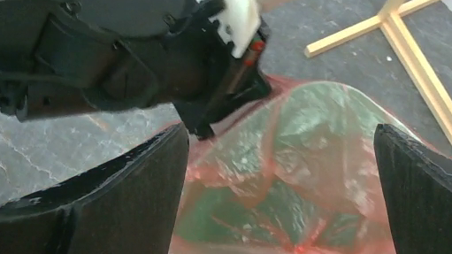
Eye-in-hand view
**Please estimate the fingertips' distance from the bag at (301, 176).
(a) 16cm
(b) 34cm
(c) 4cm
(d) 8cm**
a

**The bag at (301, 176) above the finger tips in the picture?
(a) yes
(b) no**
b

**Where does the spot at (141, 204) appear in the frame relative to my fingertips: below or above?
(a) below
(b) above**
a

